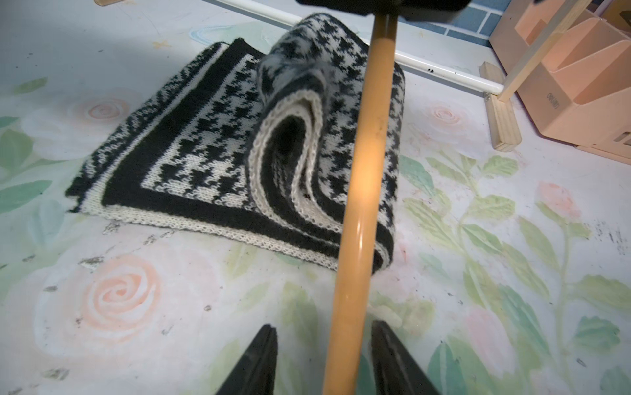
Operator: How far sideways must you move the gripper to be aligned with the black-and-white houndstooth scarf? Tell me briefly.
Robot: Estimate: 7.4 centimetres to the left.
Operator: How far does the arm still need to advance before the fingertips are even with the black-and-white houndstooth scarf? Tell me briefly.
Robot: 11.1 centimetres ahead.
